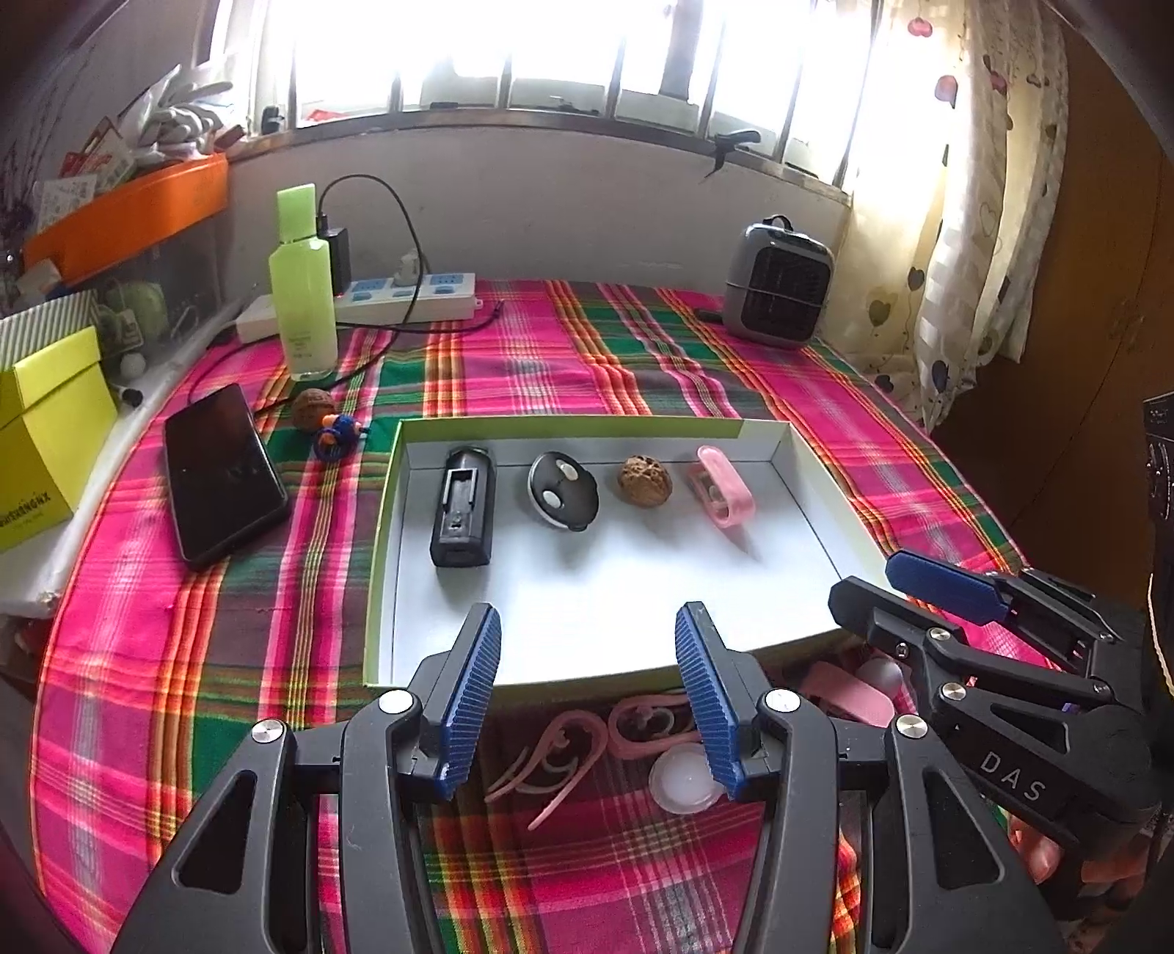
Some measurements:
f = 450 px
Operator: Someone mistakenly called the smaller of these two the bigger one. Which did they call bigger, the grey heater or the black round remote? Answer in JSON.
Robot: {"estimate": "the black round remote"}
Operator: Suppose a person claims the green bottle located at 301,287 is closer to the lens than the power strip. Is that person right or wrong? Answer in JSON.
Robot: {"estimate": "right"}
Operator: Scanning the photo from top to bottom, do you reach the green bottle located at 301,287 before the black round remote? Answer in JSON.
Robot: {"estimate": "yes"}
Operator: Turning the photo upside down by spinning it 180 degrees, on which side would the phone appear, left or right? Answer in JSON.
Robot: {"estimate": "right"}
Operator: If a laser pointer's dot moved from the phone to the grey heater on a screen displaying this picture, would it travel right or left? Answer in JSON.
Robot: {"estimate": "right"}
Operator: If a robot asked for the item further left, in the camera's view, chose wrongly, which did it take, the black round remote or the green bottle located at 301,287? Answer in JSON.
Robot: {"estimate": "the black round remote"}
